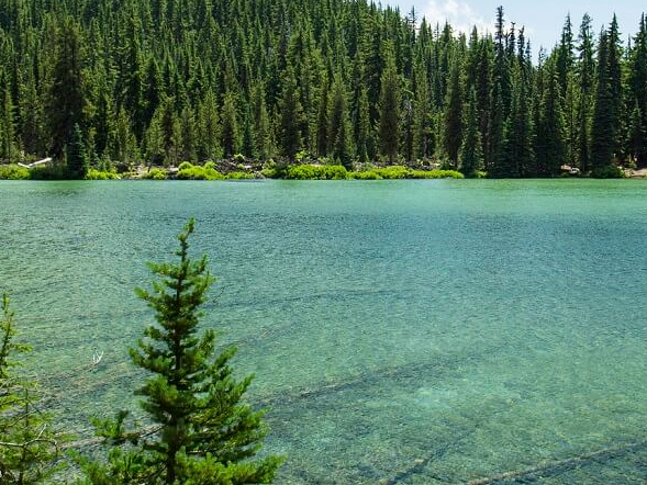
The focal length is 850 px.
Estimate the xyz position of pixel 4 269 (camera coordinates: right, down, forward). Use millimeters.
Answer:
(-10082, 800, 28160)

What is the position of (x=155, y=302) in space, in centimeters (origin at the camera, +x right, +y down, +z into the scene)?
(-121, 43, 635)

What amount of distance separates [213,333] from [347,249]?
2892 cm

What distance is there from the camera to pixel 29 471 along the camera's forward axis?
759cm

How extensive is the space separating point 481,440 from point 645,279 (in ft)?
54.7

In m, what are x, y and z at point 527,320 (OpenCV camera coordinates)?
(5.52, 2.09, 22.52)

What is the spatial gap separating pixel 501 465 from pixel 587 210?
1705 inches

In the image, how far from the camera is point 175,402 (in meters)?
6.35

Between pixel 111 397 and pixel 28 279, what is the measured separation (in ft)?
42.4

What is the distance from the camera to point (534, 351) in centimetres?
1929

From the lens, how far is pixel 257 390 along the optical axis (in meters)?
15.9

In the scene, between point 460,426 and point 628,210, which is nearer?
point 460,426

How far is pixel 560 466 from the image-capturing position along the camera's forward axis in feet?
41.1

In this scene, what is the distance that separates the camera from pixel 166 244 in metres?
35.2

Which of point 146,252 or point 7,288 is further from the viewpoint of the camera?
point 146,252

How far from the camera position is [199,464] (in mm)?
6195

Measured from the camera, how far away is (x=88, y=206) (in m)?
55.2

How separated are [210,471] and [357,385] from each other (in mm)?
10567

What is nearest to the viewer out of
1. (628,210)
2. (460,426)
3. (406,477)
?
(406,477)

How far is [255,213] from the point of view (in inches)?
2012

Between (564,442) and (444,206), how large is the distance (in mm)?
43945

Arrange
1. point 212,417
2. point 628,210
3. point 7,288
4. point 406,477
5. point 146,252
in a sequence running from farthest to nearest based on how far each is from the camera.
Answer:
point 628,210, point 146,252, point 7,288, point 406,477, point 212,417
